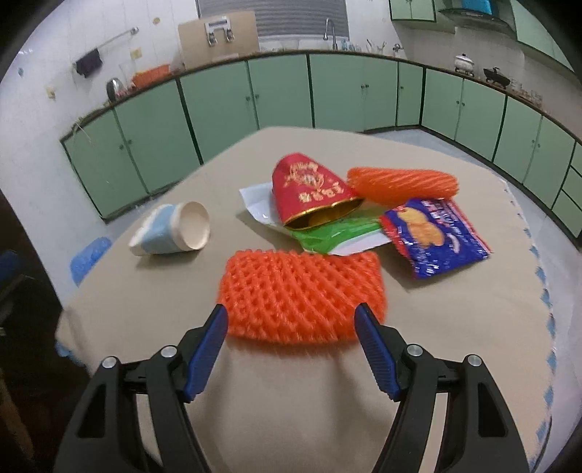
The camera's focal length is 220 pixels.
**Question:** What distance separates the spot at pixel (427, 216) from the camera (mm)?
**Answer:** 188 mm

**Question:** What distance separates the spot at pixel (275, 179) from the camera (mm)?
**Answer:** 221 mm

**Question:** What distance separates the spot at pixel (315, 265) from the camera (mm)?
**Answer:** 153 mm

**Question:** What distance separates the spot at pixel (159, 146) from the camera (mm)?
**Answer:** 1151 mm

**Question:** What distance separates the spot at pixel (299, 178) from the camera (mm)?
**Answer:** 208 mm

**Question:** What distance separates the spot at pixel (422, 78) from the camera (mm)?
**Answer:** 1482 mm

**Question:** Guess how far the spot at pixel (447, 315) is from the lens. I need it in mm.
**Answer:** 142 mm

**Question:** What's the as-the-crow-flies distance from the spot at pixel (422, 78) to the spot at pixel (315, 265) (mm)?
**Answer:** 2567 mm

